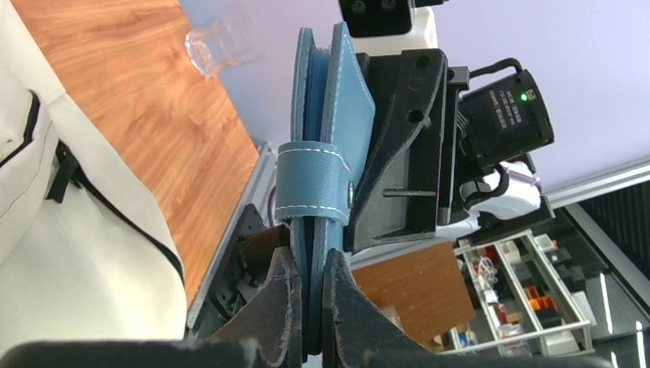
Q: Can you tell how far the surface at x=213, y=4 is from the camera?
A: 0.684 metres
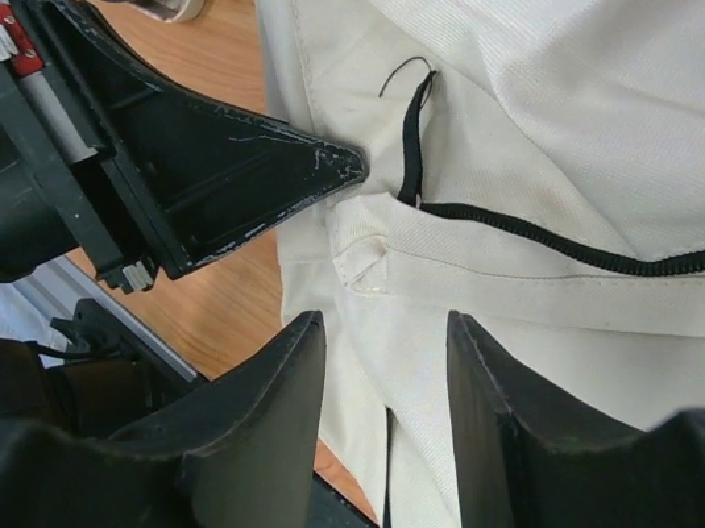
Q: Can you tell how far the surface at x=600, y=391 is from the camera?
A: 0.187 metres
